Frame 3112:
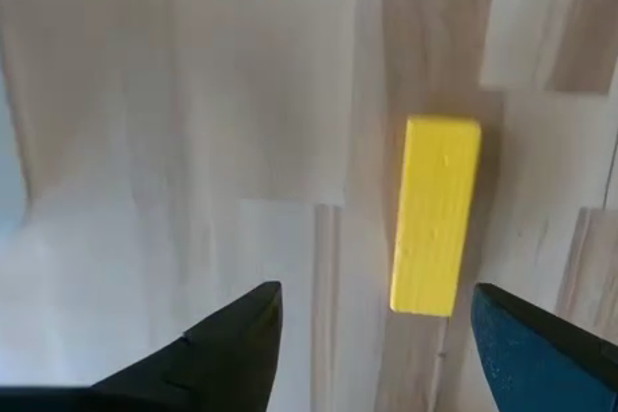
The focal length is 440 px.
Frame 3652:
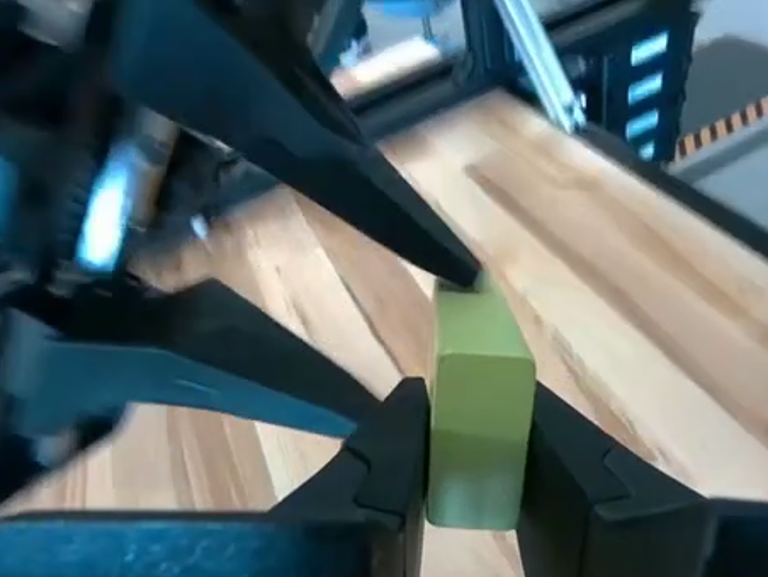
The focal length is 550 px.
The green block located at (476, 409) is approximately 1.5 cm in width.
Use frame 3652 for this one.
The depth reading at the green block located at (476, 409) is 8.1 cm.
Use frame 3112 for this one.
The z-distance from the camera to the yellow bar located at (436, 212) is 15.2 cm.
